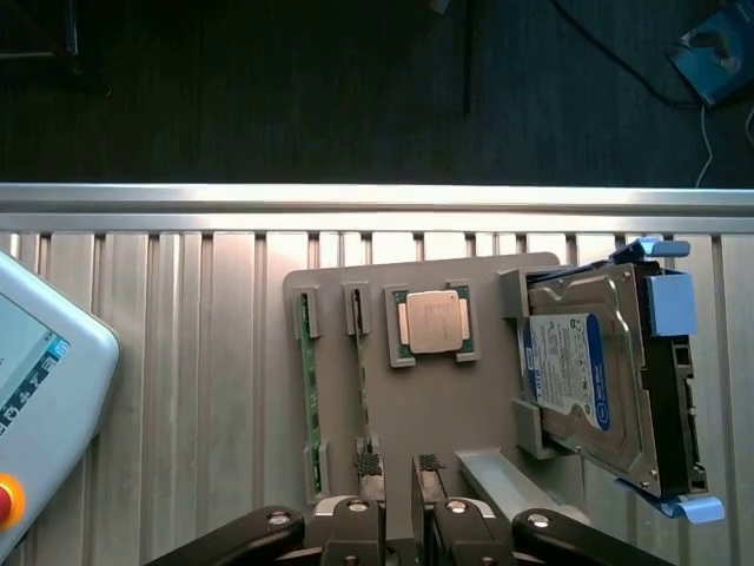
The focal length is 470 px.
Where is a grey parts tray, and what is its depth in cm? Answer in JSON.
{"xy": [441, 403], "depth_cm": 33.9}
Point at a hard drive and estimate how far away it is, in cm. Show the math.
Pixel: (606, 376)
Edges: (593, 267), (620, 476)
Apparent size = √((620 − 593)² + (476 − 267)²) = 211 px
Real size ≈ 10.2 cm
Depth = focal length × real size ÷ apparent size = 470 × 10.2 ÷ 211 = 22.7 cm
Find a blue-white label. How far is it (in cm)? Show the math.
Pixel: (563, 359)
Edges: (558, 315), (568, 413)
Apparent size = √((568 − 558)² + (413 − 315)²) = 99 px
Real size ≈ 5.7 cm
Depth = focal length × real size ÷ apparent size = 470 × 5.7 ÷ 99 = 27.1 cm
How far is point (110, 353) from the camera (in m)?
0.303
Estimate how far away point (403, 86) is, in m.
1.257
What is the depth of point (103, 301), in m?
0.342
